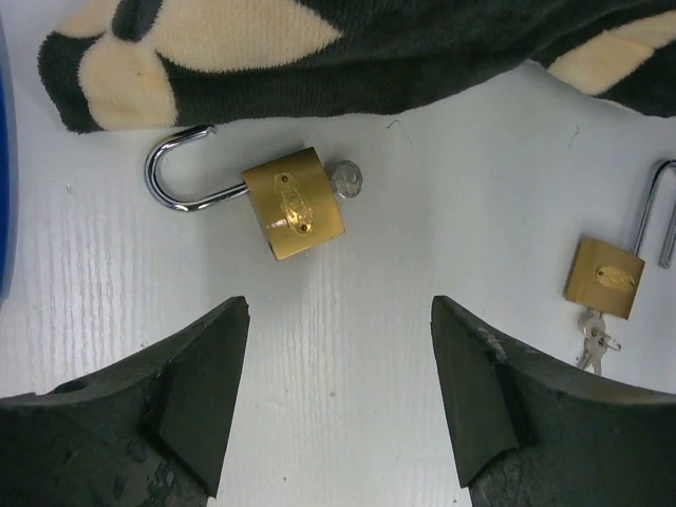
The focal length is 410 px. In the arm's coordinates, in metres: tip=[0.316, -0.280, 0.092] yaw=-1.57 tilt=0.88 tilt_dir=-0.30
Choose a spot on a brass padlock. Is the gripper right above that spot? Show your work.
Brass padlock: at (292, 190)
Where the gripper would land: (290, 281)
Offset right in the image ≈ -0.002 m
Offset up in the image ≈ 0.047 m
Image right, in the arm's axes = (cos(yaw), sin(yaw)) = (cos(-1.57), sin(-1.57)) = (0.001, -1.000)
Image up, in the arm's axes = (-sin(yaw), cos(yaw)) = (1.000, 0.001)
Move = offset right × image right + offset up × image up = -0.002 × (0.001, -1.000) + 0.047 × (1.000, 0.001) = (0.047, 0.002) m
Target = tip + move = (0.316, -0.280) + (0.047, 0.002) = (0.363, -0.278) m
Distance to move = √(0.047² + 0.002²) = 0.047 m
Lined up (within 0.02 m)? 0.047 ≥ 0.02, so no
